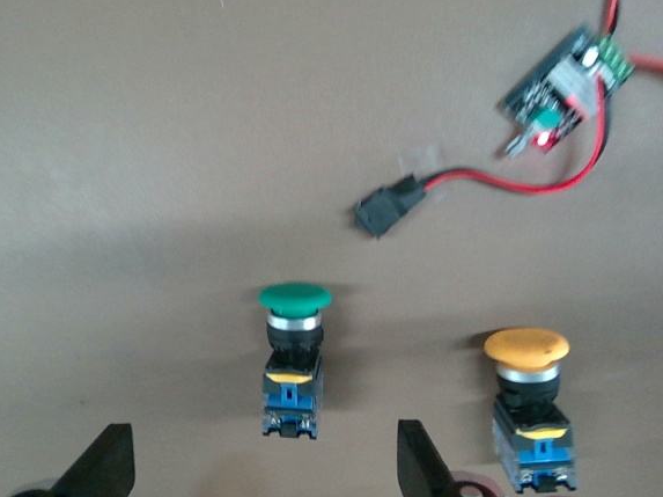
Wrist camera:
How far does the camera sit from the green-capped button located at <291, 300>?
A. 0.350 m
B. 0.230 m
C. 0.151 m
B. 0.230 m
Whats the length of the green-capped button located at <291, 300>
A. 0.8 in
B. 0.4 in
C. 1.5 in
C. 1.5 in
